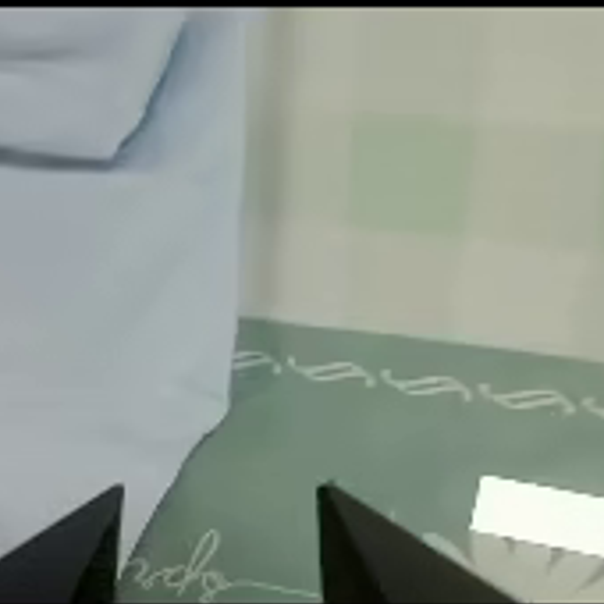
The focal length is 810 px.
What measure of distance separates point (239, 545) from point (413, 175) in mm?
180

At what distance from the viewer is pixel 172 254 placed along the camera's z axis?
1.011 ft

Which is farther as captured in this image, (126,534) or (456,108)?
(126,534)

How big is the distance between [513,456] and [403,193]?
0.364 feet

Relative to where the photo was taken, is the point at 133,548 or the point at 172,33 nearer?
the point at 172,33

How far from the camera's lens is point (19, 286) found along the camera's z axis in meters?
0.324

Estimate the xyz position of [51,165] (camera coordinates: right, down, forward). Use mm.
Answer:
(-94, -52, 301)

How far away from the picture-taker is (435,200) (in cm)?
28.7

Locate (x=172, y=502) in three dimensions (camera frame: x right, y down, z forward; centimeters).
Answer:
(-5.8, 9.0, 35.6)

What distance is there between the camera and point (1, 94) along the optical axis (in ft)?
0.963

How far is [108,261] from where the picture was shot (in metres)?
0.313

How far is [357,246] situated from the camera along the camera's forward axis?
297 millimetres

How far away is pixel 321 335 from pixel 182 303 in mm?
55

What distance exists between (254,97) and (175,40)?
0.106 feet

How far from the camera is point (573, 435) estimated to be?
1.020ft

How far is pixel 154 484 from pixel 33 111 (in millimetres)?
165

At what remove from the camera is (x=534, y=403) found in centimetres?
30.9

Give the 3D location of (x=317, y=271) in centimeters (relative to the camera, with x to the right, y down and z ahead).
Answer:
(0.6, -1.1, 30.3)

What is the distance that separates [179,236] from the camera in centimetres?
30.5

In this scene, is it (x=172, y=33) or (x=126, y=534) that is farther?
(x=126, y=534)

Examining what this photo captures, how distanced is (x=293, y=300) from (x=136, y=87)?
95 millimetres
